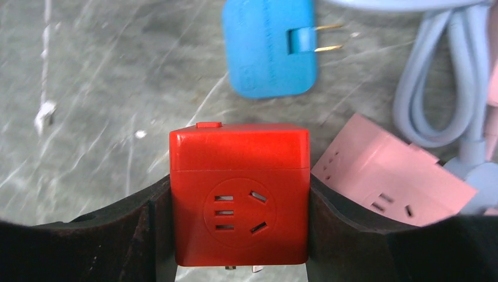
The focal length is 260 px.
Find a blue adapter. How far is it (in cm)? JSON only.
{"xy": [271, 47], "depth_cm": 15.7}
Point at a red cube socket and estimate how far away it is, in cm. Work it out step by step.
Position in the image: (239, 194)
Endpoints: (171, 195), (308, 195)
Size in the image = 308 − 171 = 137 px
True size ≈ 5.6 cm
Depth = focal length × true size ÷ size in the image = 260 × 5.6 ÷ 137 = 10.6 cm
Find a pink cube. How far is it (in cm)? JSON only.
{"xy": [390, 177], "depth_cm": 13.4}
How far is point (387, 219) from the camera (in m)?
0.075
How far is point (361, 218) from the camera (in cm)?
7.4
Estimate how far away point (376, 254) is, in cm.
5.1
